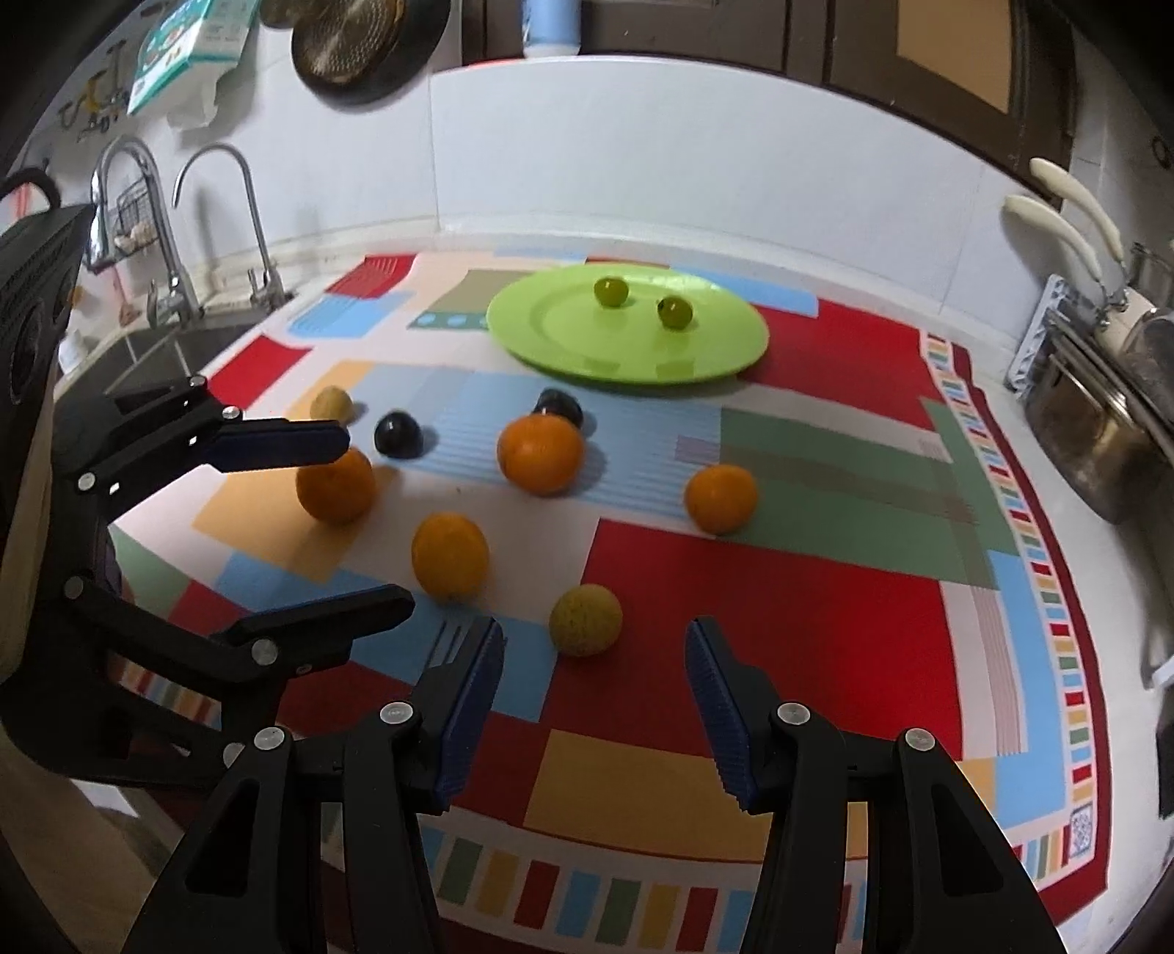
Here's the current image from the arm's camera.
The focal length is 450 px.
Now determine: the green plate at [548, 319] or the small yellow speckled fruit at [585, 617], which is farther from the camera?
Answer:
green plate
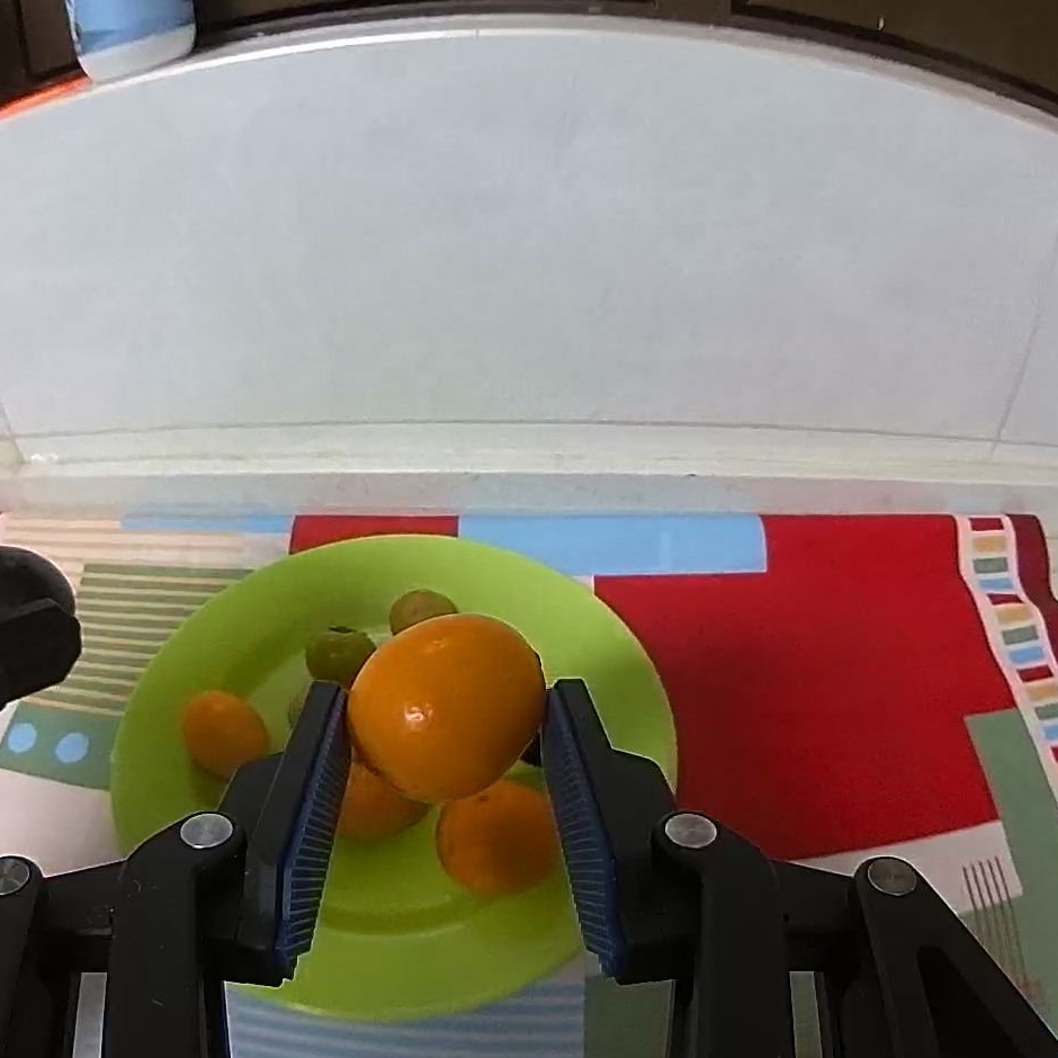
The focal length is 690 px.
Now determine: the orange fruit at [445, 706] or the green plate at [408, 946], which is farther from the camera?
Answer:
green plate
